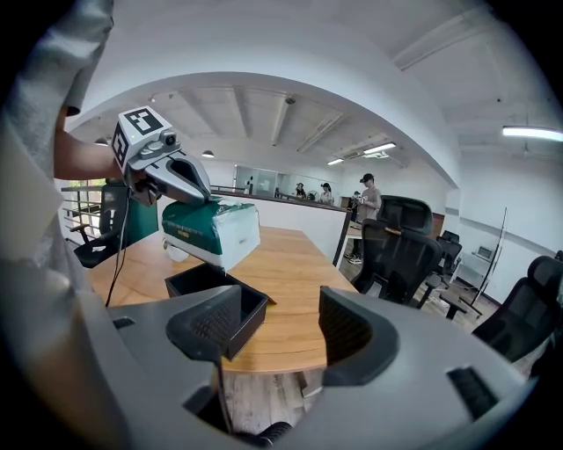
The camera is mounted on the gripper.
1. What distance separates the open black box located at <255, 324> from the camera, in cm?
23.9 centimetres
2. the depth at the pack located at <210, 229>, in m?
0.136 metres
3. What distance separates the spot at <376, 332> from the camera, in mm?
46 millimetres
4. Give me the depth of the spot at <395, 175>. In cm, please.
382.1 centimetres
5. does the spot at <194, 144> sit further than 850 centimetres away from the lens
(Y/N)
N
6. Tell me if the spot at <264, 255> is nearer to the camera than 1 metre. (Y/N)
Y
